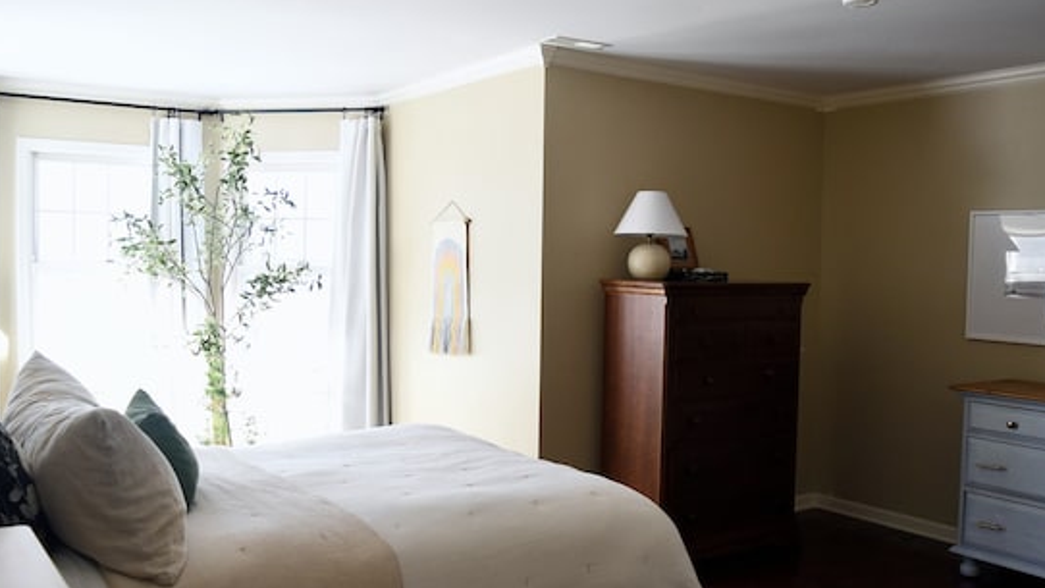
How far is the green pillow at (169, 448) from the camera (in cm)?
249.8
